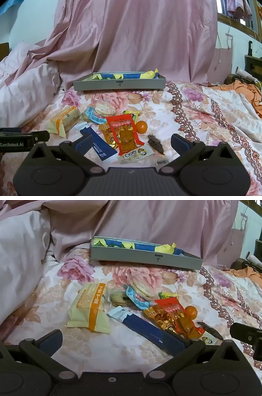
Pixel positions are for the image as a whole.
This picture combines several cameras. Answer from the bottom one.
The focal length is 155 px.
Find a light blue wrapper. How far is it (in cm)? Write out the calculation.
Position in the image: (136, 298)
Edges: (126, 289), (147, 308)
Span in pixels = sqrt((147 - 126)^2 + (308 - 289)^2) = 28 px
Physical span: about 6.5 cm
Distance from the camera = focal length * physical span / span in pixels = 155 * 6.5 / 28 = 36.0 cm
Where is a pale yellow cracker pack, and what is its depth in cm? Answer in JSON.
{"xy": [90, 310], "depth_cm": 26.1}
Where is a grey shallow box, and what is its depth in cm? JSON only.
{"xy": [143, 258], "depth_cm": 39.0}
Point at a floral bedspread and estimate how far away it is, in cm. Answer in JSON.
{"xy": [110, 347], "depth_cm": 24.6}
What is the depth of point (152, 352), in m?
0.253
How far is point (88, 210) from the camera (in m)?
0.452
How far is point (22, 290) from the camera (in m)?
0.252
